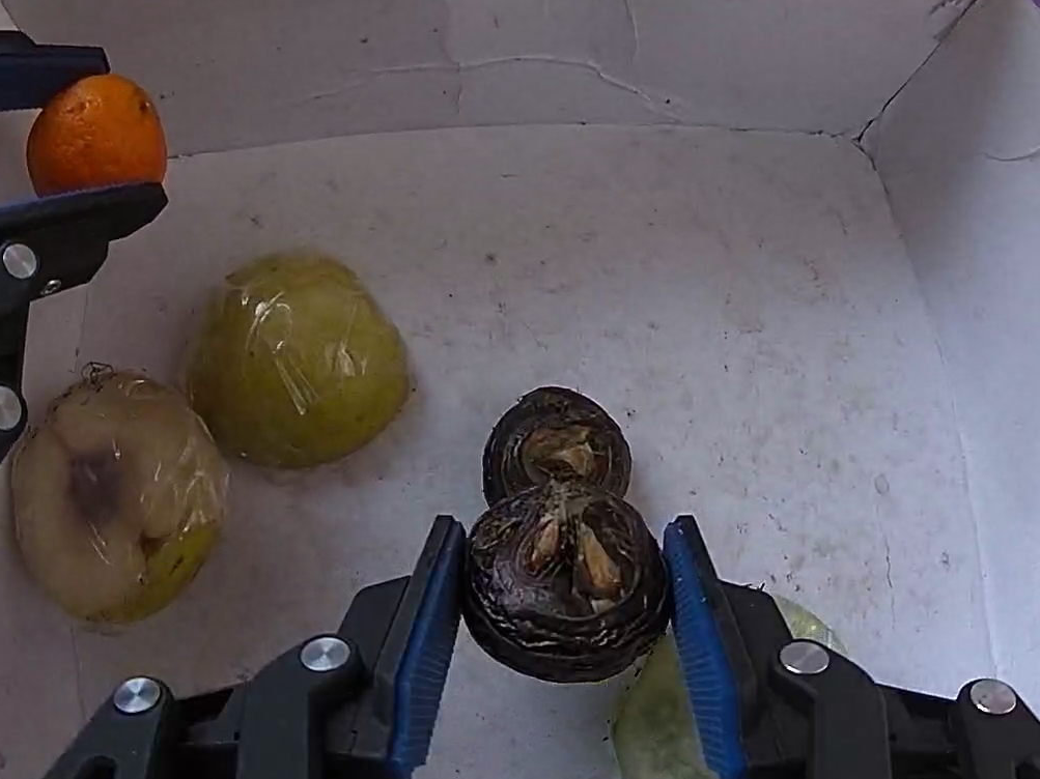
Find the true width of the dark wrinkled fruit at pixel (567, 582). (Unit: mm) About 35 mm, judging by the image.
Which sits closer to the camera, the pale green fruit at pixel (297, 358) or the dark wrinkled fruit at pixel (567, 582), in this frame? The dark wrinkled fruit.
